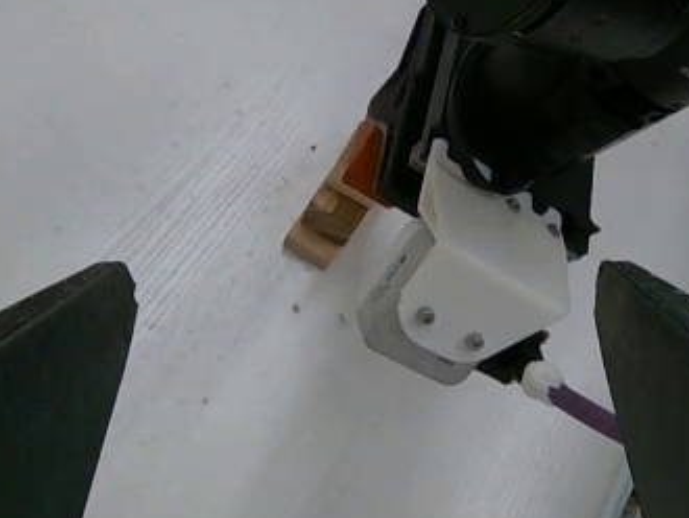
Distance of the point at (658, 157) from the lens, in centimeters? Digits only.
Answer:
56.2
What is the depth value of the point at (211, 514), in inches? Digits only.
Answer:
16.6
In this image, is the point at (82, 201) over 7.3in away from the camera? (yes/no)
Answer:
yes
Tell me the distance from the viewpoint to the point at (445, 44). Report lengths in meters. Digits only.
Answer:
0.300
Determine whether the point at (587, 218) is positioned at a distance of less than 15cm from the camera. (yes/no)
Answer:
no
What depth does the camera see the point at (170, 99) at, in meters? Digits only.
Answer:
0.492
